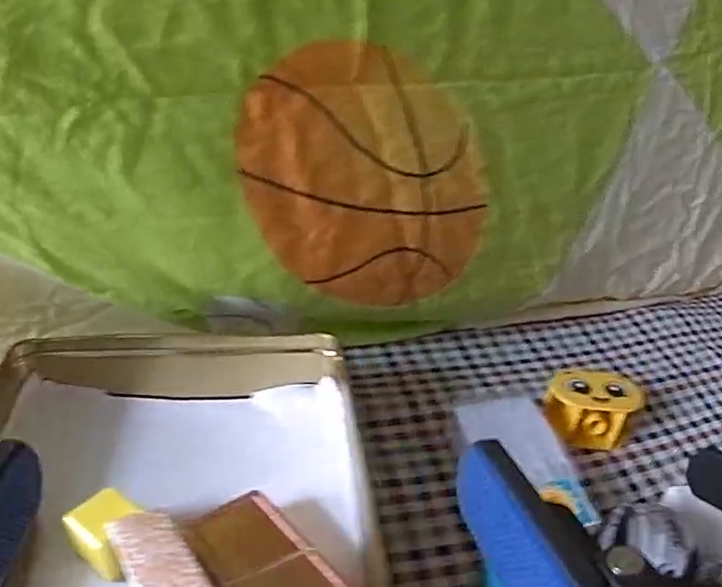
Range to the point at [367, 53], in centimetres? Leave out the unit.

27.2

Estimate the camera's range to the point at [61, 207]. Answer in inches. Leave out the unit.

10.0

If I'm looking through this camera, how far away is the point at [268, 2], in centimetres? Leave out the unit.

24.2

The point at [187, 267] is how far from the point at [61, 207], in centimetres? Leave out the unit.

7.7

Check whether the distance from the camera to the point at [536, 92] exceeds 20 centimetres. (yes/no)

yes

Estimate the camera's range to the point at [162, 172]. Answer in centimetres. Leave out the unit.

26.1

